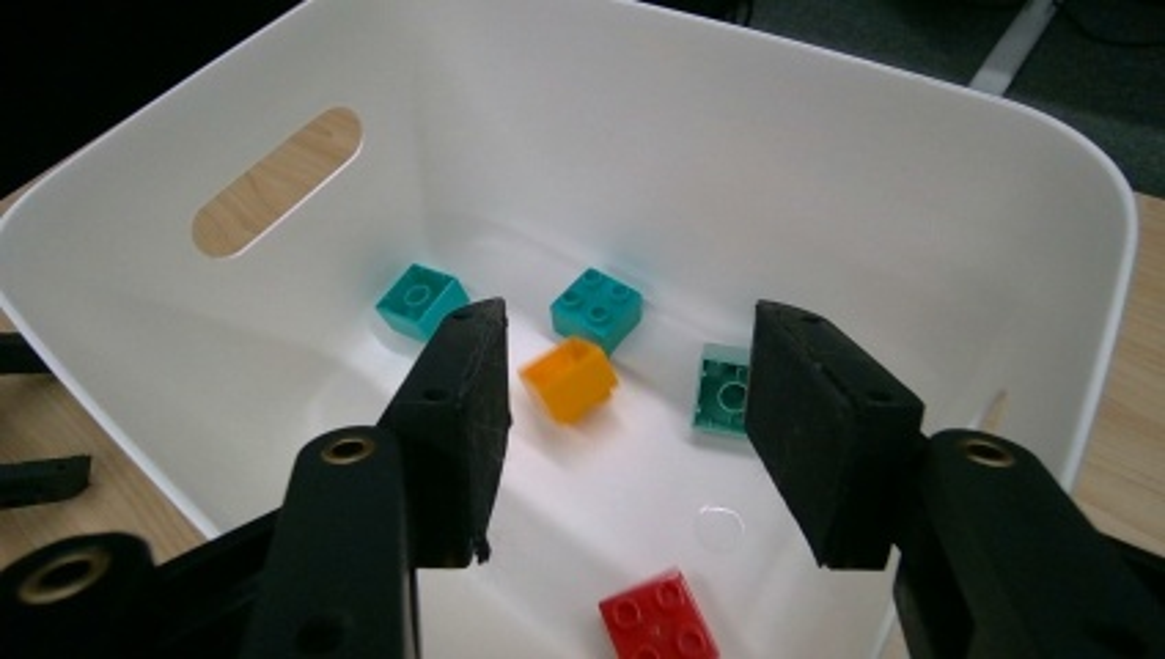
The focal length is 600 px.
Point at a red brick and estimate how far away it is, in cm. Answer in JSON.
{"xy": [658, 619], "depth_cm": 20.5}
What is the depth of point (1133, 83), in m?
1.281
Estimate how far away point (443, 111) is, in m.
0.272
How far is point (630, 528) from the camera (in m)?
0.241
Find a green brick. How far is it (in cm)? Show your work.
Position in the image: (721, 394)
Edges: (717, 433), (725, 346)
Size in pixels = √((725 - 717)² + (433 - 346)²) = 87 px
Physical size ≈ 3.7 cm
Depth = focal length × physical size / size in pixels = 600 × 3.7 / 87 = 25.5 cm
